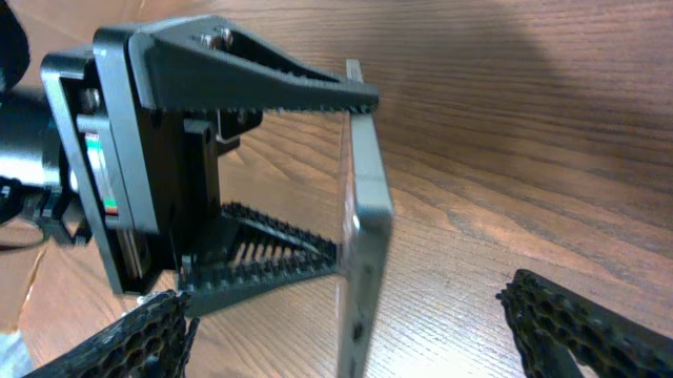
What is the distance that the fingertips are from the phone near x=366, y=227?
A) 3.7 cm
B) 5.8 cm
A) 3.7 cm
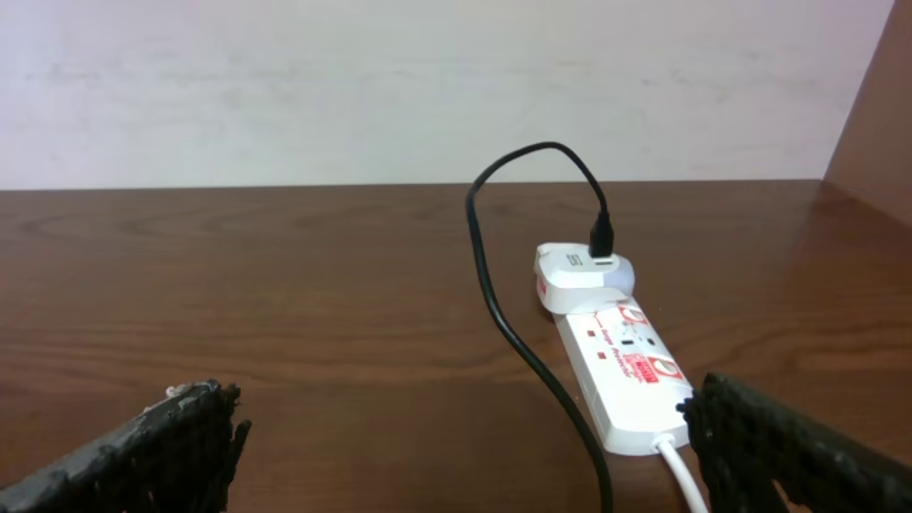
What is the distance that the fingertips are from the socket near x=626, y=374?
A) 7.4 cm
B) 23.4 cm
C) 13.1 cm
B) 23.4 cm
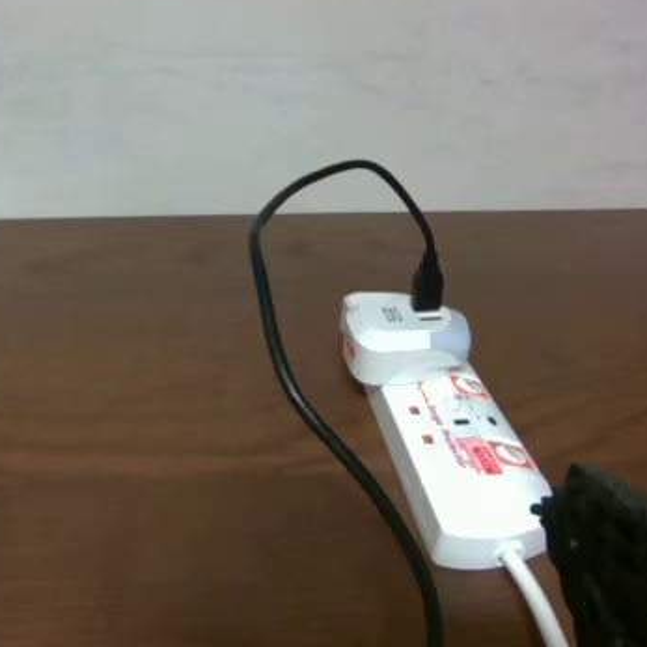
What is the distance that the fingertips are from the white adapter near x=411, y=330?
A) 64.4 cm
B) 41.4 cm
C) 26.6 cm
C) 26.6 cm
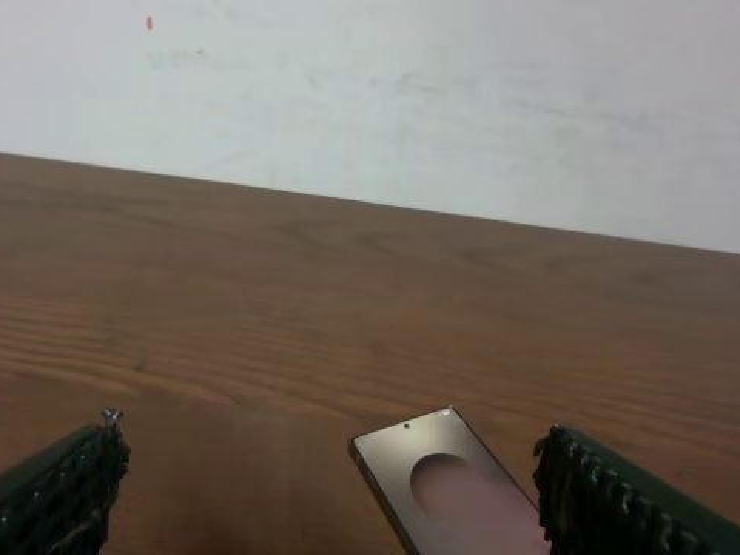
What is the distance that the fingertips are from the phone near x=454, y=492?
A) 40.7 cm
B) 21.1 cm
B) 21.1 cm
